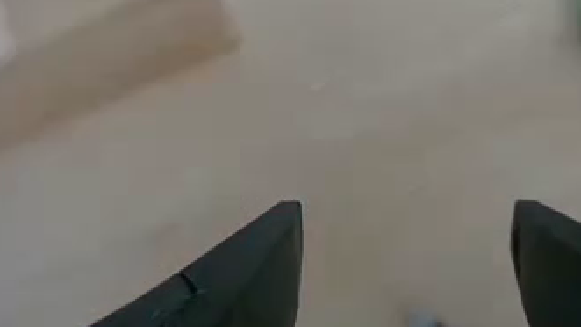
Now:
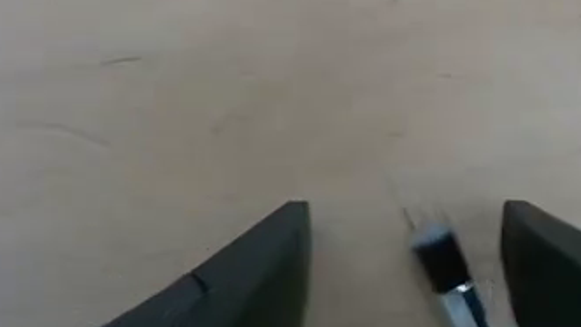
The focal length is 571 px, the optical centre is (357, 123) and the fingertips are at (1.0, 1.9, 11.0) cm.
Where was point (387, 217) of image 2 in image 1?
[389, 320]
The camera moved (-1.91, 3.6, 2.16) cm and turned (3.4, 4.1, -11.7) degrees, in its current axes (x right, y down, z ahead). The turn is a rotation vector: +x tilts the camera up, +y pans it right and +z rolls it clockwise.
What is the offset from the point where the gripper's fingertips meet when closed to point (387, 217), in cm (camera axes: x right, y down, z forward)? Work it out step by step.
Same point in image 1: (389, 320)
Lens distortion: small
With the camera's turn undone = (389, 320) rotated by (-3.4, -4.1, 11.7) degrees = (304, 357)
Disparity in y = 357 - 217 = 140 px
Pixels from centre = 357 - 123 = 234 px
Depth = (focal length * move down - pixels from centre * move ahead) / disparity = (571 * 3.6 - 234 * 2.16) / 140 = (2055.6 - 505.44) / 140 = 1550.16 / 140 = 11.1 cm
Right of the camera = (x - centre x) * depth / focal length = (387 - 357) * 11.1 / 571 = 0.6 cm
Down from the camera = (y - centre y) * depth / focal length = (217 - 123) * 11.1 / 571 = 1.8 cm
From the fingertips = (right, down, depth) - fingertips = (0.6, 1.8, 11.1) - (1.0, 1.9, 11.0) = (-0.4, -0.1, 0.1) cm
Would closing now pinch that exact spot? yes
